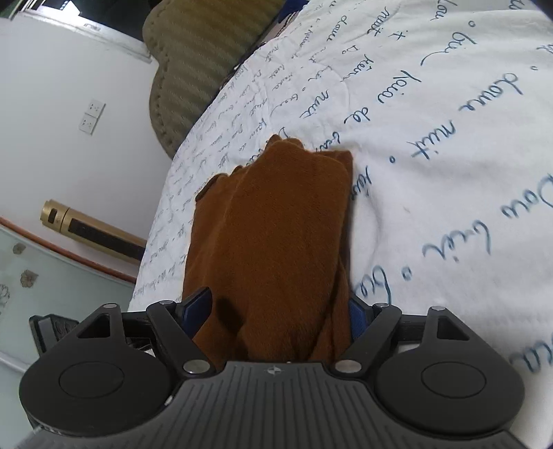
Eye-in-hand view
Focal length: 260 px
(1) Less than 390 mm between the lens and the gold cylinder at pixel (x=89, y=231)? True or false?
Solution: false
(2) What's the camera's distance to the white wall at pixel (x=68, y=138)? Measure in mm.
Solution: 930 mm, roughly.
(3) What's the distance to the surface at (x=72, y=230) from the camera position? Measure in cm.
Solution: 90.6 cm or so.
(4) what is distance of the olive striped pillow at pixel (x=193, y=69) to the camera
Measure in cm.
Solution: It's roughly 101.0 cm from the lens.
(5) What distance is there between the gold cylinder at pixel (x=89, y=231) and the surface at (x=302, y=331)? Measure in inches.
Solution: approx 47.0 in
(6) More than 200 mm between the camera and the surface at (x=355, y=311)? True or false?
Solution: false
